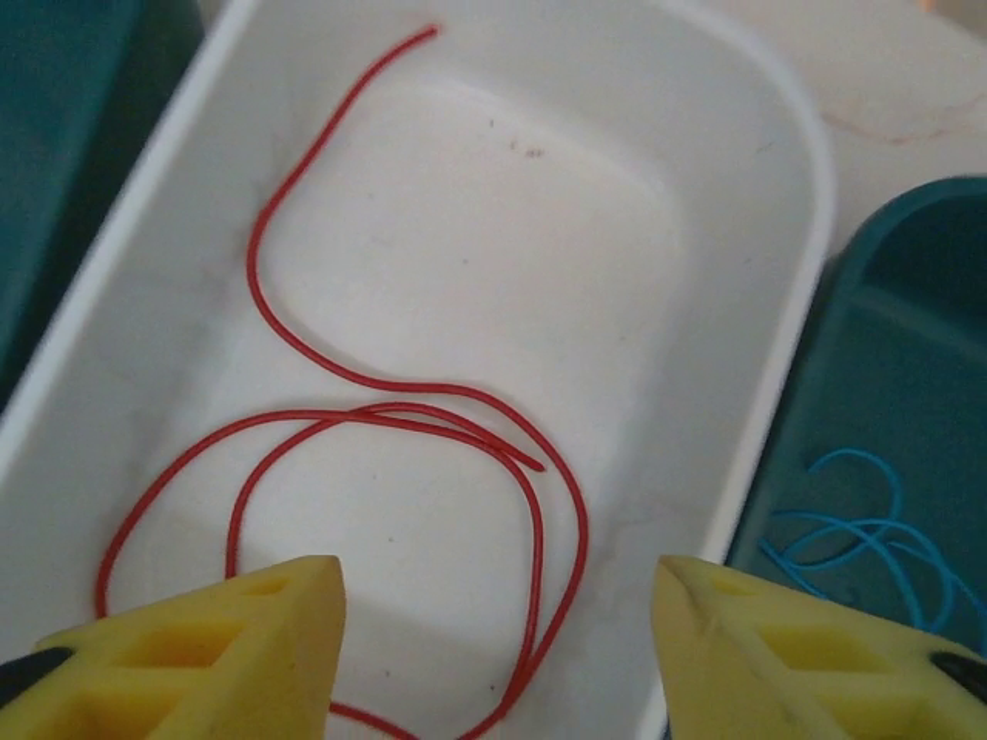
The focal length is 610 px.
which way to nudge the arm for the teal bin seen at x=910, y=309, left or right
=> right
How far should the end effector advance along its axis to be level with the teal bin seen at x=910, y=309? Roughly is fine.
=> around 14 cm
